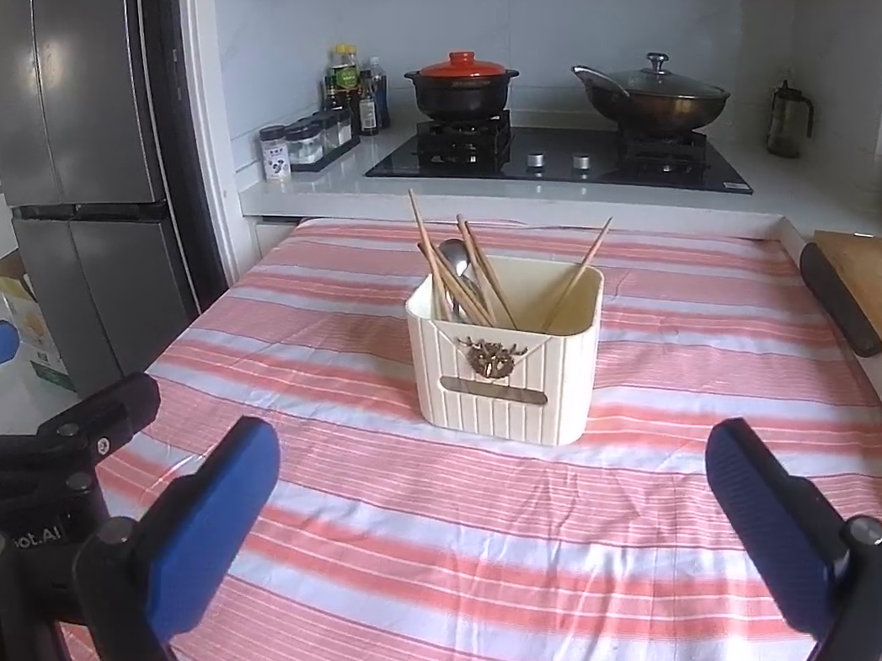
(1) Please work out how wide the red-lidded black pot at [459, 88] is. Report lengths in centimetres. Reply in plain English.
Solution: The red-lidded black pot at [459, 88] measures 20.5 centimetres across.
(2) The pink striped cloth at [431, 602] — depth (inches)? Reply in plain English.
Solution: The pink striped cloth at [431, 602] lies at roughly 12.2 inches from the camera.
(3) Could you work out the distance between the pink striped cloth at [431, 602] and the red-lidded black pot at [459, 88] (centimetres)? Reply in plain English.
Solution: The pink striped cloth at [431, 602] and the red-lidded black pot at [459, 88] sit about 94.1 centimetres from each other.
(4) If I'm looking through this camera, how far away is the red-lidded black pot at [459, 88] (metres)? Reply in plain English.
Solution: In this image, the depth of the red-lidded black pot at [459, 88] is roughly 1.029 metres.
